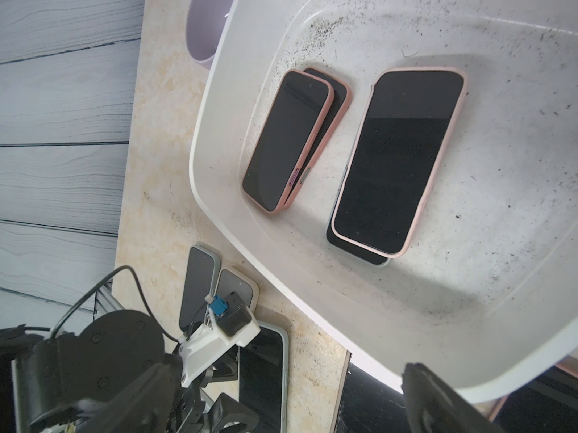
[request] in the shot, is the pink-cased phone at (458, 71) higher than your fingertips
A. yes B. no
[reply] A
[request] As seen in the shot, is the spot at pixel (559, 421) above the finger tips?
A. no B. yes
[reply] A
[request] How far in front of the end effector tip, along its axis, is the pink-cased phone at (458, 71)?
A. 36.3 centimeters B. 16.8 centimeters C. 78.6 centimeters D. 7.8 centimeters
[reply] B
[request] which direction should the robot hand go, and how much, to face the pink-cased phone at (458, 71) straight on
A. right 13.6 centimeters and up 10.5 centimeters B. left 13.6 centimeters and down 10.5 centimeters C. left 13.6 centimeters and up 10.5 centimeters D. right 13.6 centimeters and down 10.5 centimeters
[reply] A
